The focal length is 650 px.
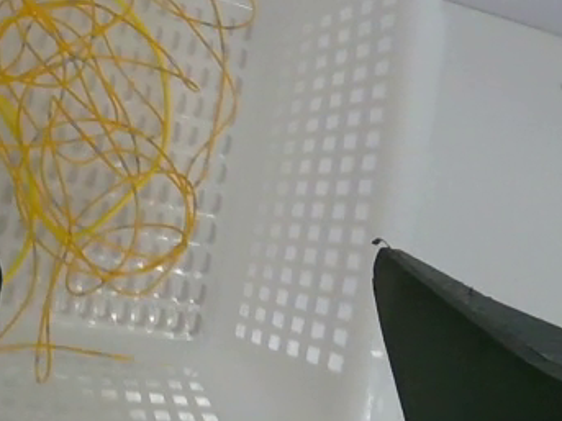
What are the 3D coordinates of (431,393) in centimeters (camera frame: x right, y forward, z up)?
(2.7, 12.1, -3.3)

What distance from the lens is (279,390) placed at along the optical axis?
0.28m

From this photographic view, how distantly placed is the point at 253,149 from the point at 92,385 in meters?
0.14

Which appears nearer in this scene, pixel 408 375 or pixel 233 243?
pixel 408 375

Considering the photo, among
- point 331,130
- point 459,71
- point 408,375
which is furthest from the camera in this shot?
point 459,71

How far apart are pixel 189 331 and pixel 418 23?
0.18 meters

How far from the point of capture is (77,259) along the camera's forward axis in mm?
305

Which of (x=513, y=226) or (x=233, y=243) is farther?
(x=513, y=226)

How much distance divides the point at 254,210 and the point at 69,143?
9.7cm

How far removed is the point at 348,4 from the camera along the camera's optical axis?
292 mm

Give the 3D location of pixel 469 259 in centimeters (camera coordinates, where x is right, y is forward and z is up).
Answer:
(11.0, 40.0, -2.9)

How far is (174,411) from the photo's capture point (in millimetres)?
274

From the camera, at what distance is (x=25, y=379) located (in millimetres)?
282

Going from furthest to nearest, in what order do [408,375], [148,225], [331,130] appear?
[148,225] > [331,130] > [408,375]

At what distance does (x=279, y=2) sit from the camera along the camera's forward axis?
0.33 metres

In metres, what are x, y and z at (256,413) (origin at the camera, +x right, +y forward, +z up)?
(-0.011, 0.279, -0.087)

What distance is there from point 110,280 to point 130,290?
0.01 m

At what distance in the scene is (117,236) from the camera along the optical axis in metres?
0.31

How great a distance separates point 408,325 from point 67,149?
0.728 ft

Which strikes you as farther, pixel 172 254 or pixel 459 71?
pixel 459 71

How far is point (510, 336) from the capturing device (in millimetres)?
97

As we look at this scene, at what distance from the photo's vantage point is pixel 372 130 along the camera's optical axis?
273mm
